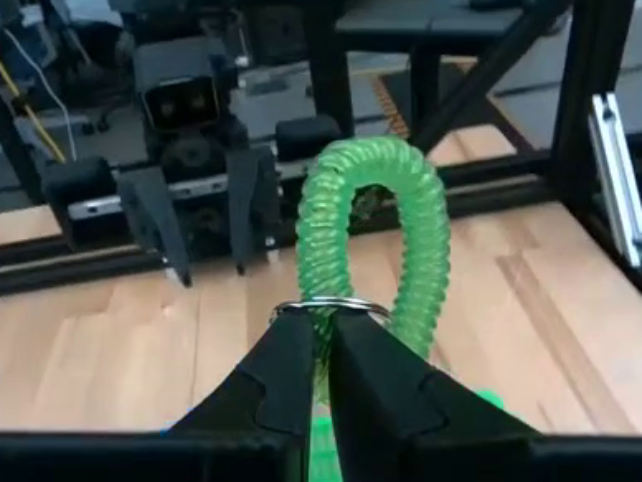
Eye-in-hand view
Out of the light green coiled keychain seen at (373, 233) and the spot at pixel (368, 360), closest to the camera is the spot at pixel (368, 360).
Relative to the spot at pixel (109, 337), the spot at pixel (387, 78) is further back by 207 cm.
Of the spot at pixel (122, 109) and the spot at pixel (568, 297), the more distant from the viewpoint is the spot at pixel (122, 109).
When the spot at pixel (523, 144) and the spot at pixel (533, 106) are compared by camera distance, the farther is the spot at pixel (533, 106).
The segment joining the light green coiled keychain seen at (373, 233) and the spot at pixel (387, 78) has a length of 215 cm.
